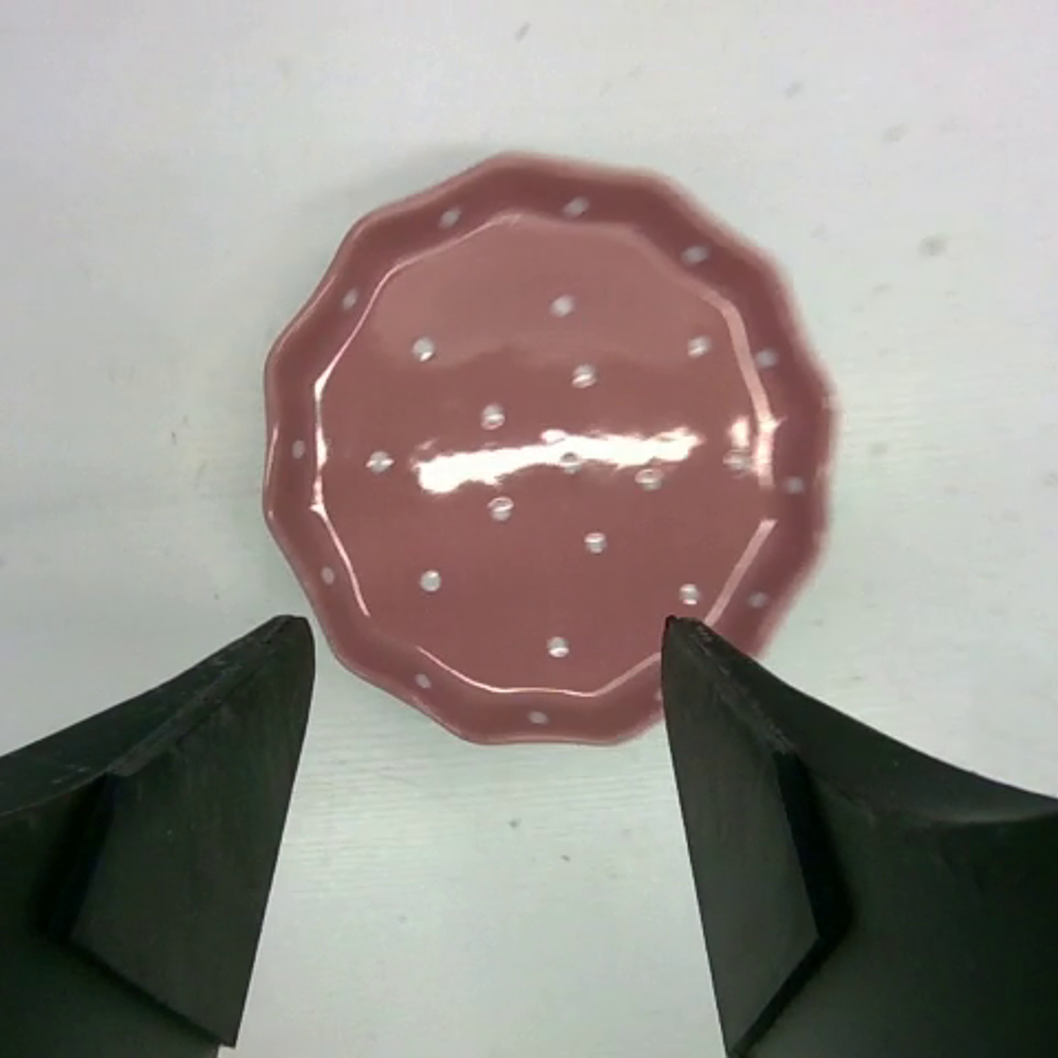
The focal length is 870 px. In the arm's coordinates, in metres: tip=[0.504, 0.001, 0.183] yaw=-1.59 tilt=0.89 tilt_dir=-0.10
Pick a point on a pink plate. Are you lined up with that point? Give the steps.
Pink plate: pixel (547, 395)
Spot straight below the gripper: (460, 591)
Gap right in the image ≈ 0.030 m
Gap up in the image ≈ 0.067 m
Image right, in the arm's axes = (cos(yaw), sin(yaw)) = (cos(-1.59), sin(-1.59)) = (-0.019, -1.000)
Image up, in the arm's axes = (-sin(yaw), cos(yaw)) = (1.000, -0.019)
Move = gap right × image right + gap up × image up = 0.030 × (-0.019, -1.000) + 0.067 × (1.000, -0.019) = (0.066, -0.031) m
Goal = tip + move = (0.504, 0.001) + (0.066, -0.031) = (0.570, -0.030) m
Distance to move = √(0.066² + (-0.031)²) = 0.073 m
Lined up (within 0.02 m)? 0.073 ≥ 0.02, so no
